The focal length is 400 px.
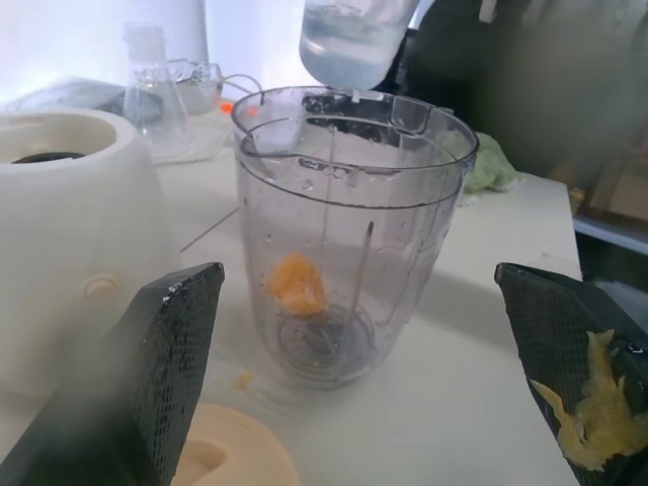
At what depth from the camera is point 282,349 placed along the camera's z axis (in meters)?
0.271

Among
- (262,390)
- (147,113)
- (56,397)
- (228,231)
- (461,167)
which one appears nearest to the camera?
(56,397)

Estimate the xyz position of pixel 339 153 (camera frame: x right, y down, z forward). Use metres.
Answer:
(0.012, -0.062, 0.274)

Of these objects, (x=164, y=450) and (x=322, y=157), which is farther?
(x=322, y=157)

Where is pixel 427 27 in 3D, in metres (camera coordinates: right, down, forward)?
(0.225, -0.464, 0.853)

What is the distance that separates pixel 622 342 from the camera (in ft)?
0.199

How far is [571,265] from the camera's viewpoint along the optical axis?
0.450 m

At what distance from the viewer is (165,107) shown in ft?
1.900

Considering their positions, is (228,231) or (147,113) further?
(147,113)

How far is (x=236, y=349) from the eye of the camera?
29.3 centimetres

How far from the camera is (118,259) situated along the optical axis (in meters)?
0.238

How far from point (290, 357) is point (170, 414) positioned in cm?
21.2

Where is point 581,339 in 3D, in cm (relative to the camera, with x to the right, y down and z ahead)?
(4.4, 1.7, 6.8)

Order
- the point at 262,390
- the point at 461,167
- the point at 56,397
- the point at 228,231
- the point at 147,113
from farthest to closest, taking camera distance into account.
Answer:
the point at 147,113 → the point at 228,231 → the point at 262,390 → the point at 461,167 → the point at 56,397

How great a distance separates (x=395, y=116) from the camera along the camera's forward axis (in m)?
0.255

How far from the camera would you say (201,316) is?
86 millimetres

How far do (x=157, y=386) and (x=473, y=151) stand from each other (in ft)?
0.569

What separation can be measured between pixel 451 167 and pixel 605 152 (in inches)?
31.50

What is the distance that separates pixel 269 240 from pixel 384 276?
64 mm

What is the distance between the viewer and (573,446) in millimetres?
68

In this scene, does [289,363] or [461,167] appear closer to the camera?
[461,167]

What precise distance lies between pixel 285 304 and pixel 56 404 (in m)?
0.183

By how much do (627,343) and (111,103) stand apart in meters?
0.666
